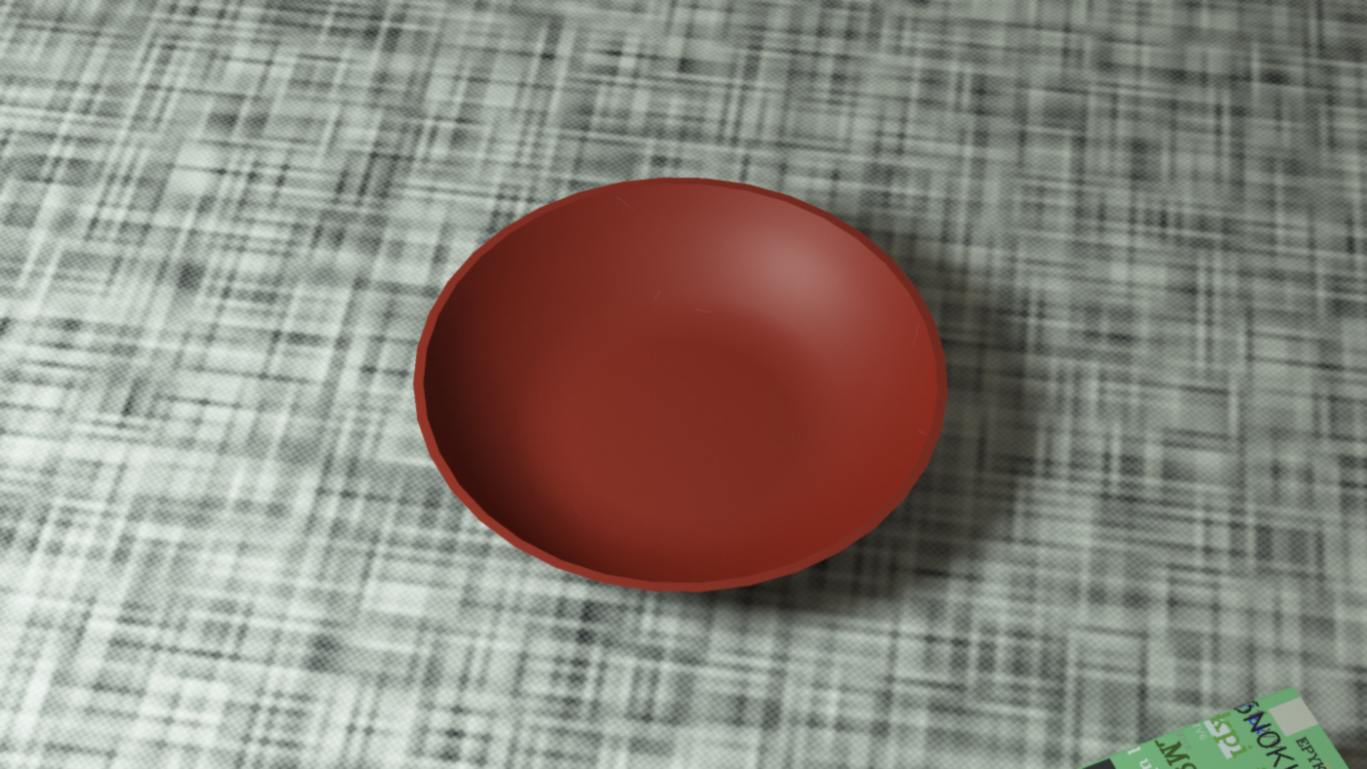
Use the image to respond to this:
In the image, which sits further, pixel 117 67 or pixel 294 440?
pixel 117 67

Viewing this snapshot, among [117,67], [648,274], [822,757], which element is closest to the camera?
[822,757]

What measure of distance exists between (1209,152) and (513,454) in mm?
268

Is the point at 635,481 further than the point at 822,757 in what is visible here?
Yes

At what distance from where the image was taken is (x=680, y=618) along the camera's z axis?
700mm

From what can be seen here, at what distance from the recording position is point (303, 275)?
78.2cm

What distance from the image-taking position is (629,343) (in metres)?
0.760

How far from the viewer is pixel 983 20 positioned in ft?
2.823

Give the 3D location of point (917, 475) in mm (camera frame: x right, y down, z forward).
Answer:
(67, 26, 693)

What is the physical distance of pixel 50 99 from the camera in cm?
83.2

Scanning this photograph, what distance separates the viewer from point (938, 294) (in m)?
0.779

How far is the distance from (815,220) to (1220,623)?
17.6cm

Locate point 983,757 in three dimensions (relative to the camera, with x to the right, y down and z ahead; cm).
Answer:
(8.4, 10.4, 67.2)

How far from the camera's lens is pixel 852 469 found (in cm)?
72.1

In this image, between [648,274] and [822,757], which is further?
[648,274]

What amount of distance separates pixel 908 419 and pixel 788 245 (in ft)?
0.255

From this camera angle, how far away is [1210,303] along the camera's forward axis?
77.7 centimetres

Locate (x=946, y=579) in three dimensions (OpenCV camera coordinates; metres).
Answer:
(0.078, 0.057, 0.709)

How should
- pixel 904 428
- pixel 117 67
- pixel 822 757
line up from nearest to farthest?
pixel 822 757, pixel 904 428, pixel 117 67

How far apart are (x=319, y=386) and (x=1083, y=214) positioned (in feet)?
0.847

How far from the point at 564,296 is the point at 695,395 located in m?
0.054

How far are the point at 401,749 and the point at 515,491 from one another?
8.7cm

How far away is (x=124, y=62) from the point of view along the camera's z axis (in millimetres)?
843
